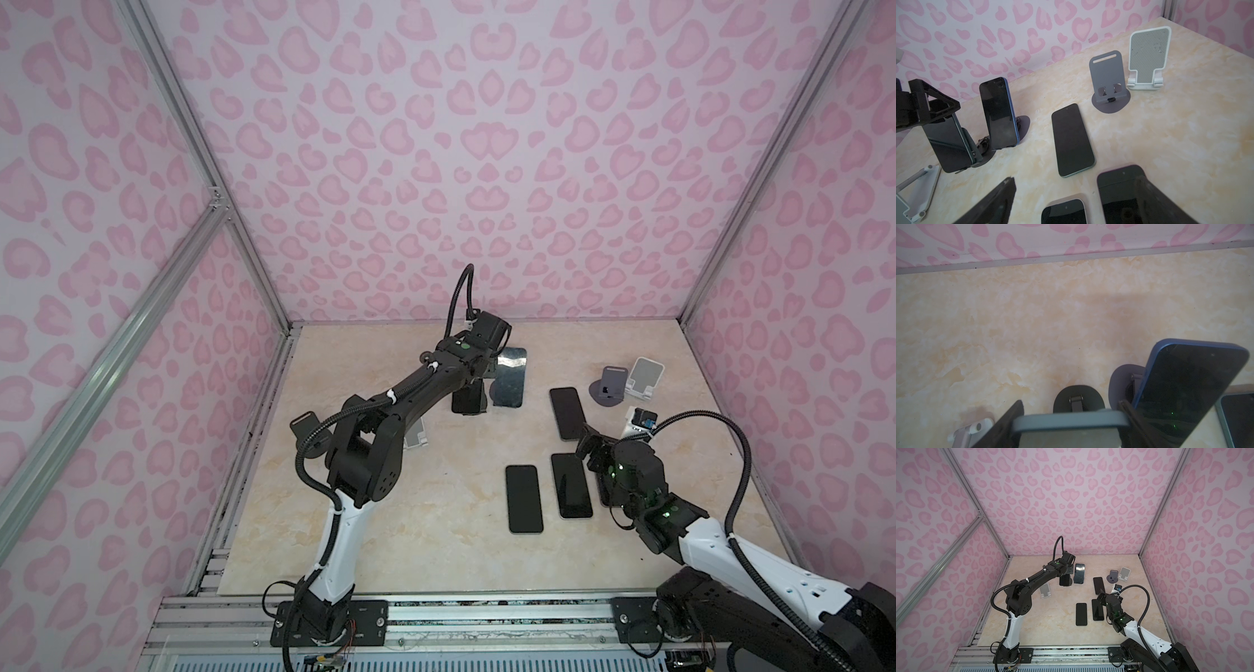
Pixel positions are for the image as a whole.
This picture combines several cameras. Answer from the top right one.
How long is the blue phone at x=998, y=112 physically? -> 14.6 centimetres
